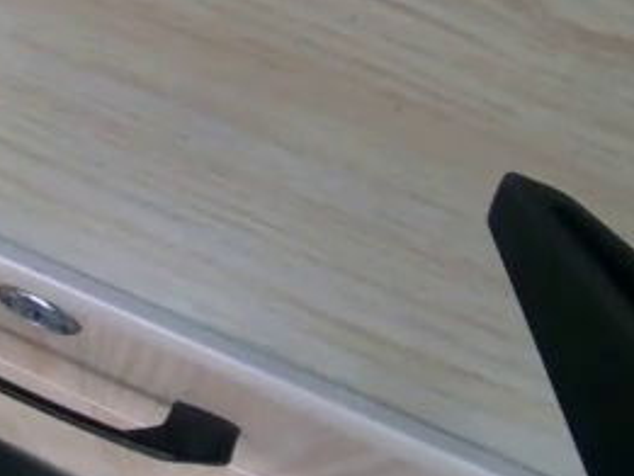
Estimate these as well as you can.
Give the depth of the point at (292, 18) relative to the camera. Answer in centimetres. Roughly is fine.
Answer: 20
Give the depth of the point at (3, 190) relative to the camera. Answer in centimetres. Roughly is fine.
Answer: 17
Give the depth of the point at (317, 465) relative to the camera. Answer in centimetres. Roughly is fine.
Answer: 23
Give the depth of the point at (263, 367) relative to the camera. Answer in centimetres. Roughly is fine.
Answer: 18
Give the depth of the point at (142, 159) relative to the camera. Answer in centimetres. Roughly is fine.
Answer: 18
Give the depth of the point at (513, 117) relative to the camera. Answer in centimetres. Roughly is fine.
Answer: 21
